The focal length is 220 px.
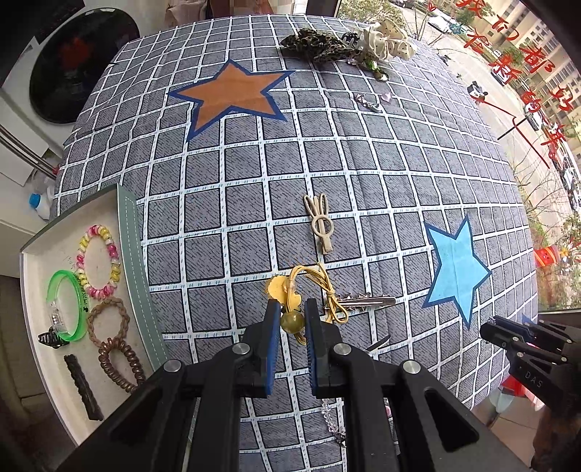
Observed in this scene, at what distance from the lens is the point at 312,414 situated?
6.47 inches

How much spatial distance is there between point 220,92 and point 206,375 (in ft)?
0.936

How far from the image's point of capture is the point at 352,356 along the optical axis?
0.244 feet

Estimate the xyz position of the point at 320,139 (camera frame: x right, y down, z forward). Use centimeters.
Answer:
(2.9, -11.4, 21.5)

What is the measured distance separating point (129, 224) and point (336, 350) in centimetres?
18.9

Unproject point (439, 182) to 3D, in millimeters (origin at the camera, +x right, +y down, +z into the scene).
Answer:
(181, -81, 226)

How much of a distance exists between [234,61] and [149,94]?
13.0cm

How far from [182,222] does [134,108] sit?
201 mm

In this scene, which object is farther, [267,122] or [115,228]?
[267,122]

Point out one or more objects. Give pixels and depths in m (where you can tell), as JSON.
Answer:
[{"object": "tray", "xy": [127, 232], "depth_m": 0.153}, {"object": "beige clip", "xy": [320, 227], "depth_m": 0.194}, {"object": "counter", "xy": [363, 153], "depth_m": 0.217}, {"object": "yellow hair tie", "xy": [291, 321]}]

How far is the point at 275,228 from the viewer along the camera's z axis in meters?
0.192

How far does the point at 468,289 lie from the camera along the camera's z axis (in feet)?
0.672

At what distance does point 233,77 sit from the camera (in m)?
0.223

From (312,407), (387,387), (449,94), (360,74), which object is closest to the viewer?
(387,387)

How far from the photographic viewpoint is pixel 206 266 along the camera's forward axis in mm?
180

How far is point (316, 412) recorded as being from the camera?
16.5 cm

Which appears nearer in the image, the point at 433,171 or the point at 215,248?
the point at 215,248

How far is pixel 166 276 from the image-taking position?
17.4 centimetres
